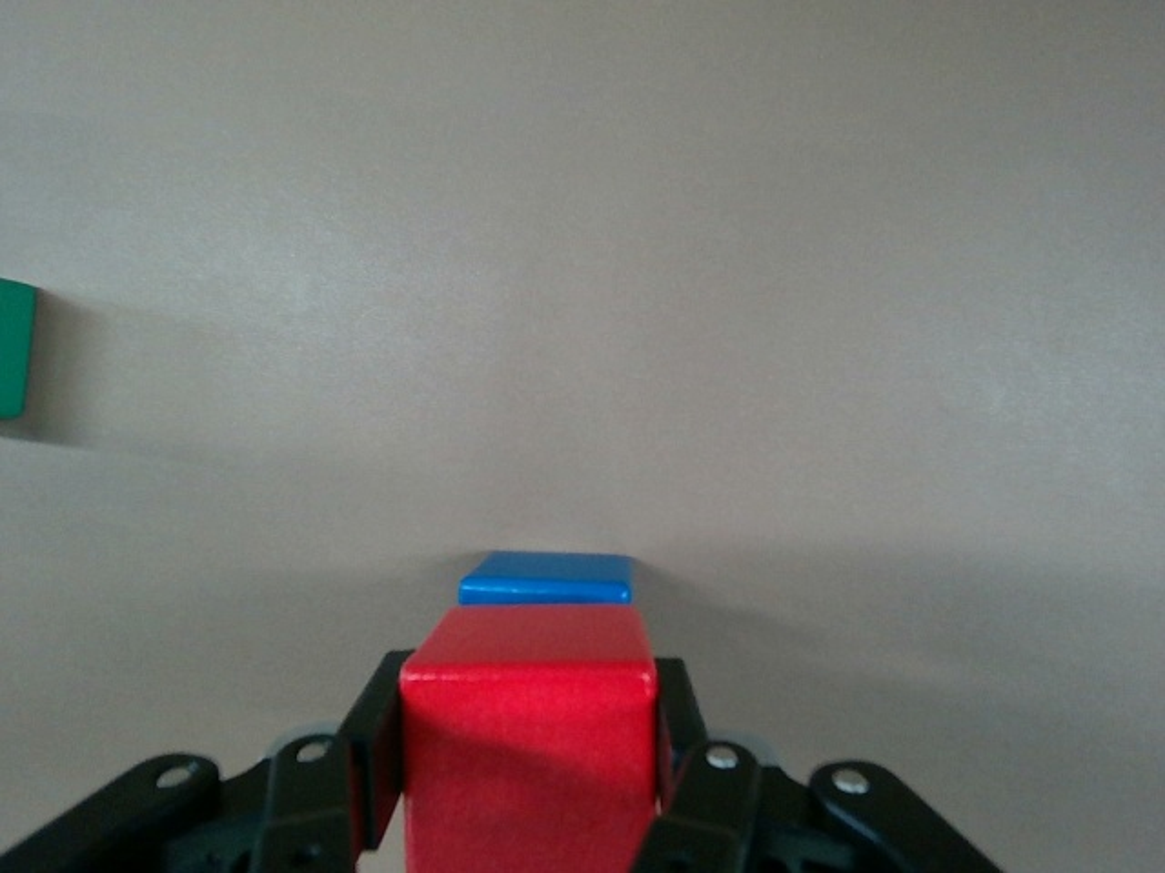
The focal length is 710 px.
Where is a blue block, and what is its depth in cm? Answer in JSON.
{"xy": [512, 577], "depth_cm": 20.9}
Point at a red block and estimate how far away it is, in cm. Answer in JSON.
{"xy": [528, 699], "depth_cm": 13.4}
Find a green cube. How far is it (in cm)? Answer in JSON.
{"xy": [19, 299], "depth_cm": 25.3}
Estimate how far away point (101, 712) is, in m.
0.262
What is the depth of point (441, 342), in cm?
25.1
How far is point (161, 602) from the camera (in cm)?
25.9
